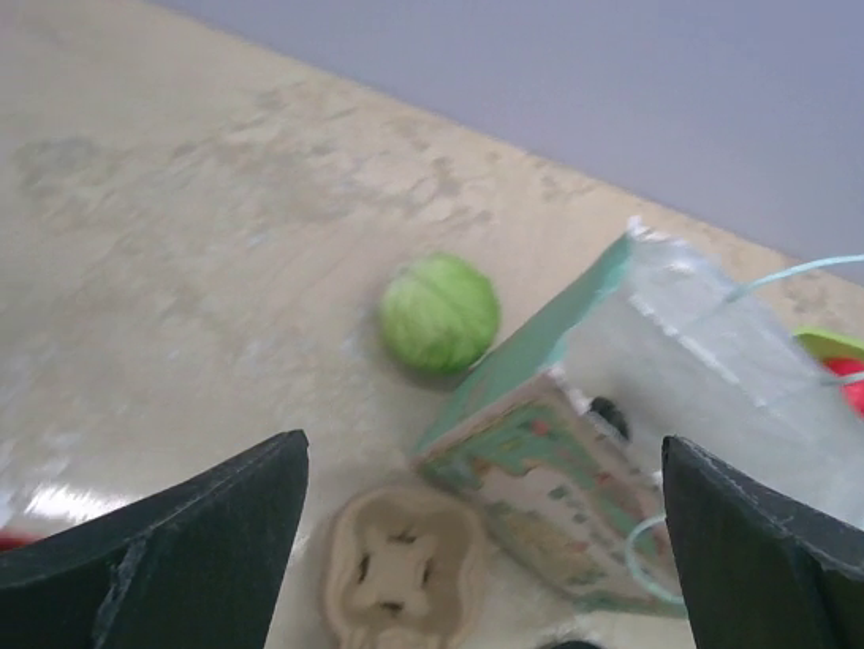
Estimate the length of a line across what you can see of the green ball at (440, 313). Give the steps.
Physical size ≈ 9.6 cm
Edges: (396, 358), (481, 273)
Size in the image = √((481 − 396)² + (358 − 273)²) = 120 px
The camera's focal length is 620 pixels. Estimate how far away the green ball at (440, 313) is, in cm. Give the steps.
Distance from the camera = focal length × physical size / size in the image = 620 × 9.6 / 120 = 49.6 cm
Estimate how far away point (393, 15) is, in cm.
55.2
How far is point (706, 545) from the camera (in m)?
0.114
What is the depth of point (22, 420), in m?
0.404
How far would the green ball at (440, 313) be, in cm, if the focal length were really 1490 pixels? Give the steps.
Distance from the camera = focal length × physical size / size in the image = 1490 × 9.6 / 120 = 119.2 cm
